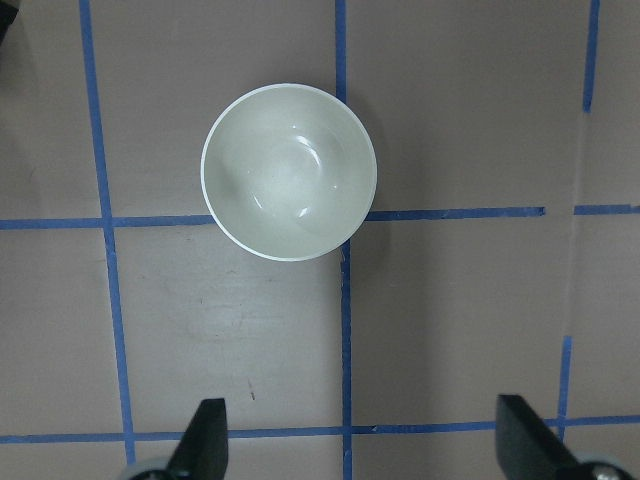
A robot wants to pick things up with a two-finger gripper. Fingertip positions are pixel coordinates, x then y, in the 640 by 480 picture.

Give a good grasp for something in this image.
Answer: [[310, 142], [357, 86]]

